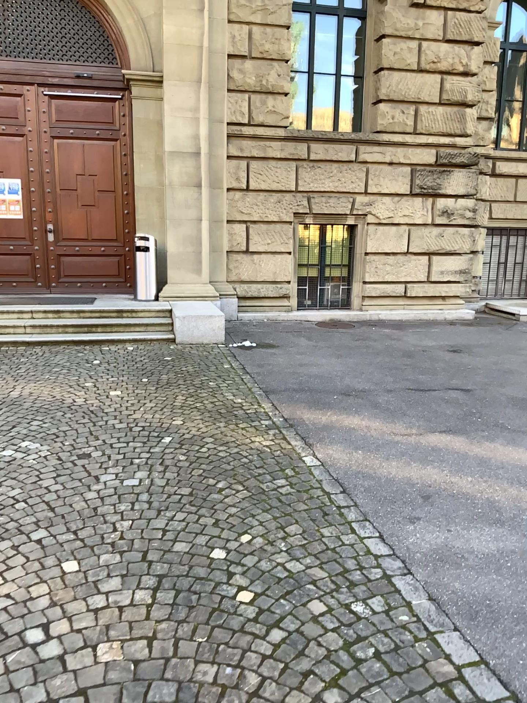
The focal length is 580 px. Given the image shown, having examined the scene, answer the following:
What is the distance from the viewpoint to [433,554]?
2.97m

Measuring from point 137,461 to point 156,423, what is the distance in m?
0.73

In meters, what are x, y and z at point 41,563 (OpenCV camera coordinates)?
(-1.08, 1.07, 2.85)

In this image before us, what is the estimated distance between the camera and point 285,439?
14.7ft

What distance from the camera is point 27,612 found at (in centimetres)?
250

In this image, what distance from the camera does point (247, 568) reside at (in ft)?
9.32

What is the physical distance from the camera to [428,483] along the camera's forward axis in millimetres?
3777

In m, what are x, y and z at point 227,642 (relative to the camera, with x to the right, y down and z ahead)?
(-0.14, 1.20, 2.34)

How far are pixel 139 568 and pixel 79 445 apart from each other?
1670mm

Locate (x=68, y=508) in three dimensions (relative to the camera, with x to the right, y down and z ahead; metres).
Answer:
(-1.12, 0.95, 3.38)

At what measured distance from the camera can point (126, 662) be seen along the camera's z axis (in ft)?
7.32

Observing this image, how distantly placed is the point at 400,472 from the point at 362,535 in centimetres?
89

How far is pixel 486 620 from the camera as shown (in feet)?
8.18

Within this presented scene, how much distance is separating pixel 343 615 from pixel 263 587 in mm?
390

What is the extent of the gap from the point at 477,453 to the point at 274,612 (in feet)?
7.71

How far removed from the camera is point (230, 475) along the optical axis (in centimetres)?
387

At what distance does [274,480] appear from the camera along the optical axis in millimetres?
3803
